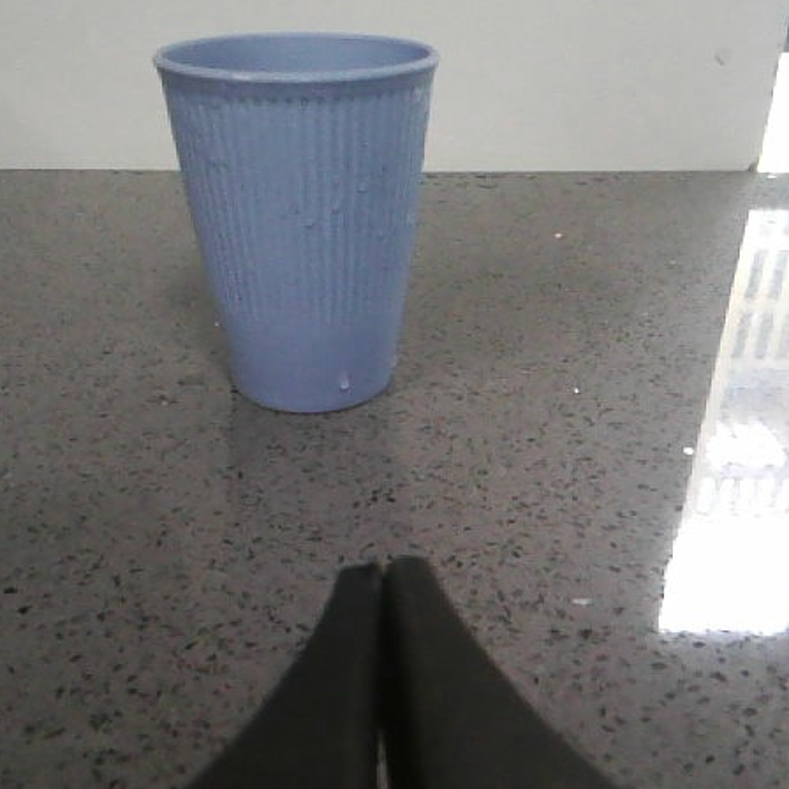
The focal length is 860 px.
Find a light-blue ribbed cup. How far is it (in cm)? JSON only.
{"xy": [298, 217], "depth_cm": 23.9}
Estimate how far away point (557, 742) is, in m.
0.073
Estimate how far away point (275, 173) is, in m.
0.232
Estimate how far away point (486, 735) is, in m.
0.074
